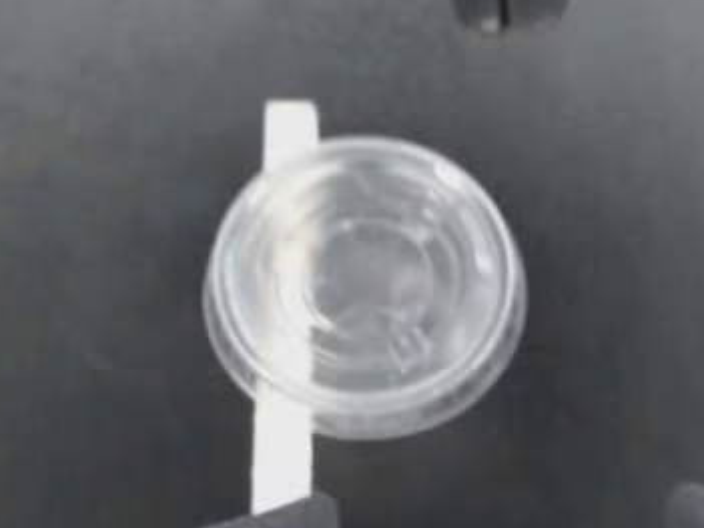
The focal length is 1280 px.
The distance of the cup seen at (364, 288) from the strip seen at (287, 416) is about 1.0 inches.
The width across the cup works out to 2.0 inches.
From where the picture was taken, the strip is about 8.2 inches away.
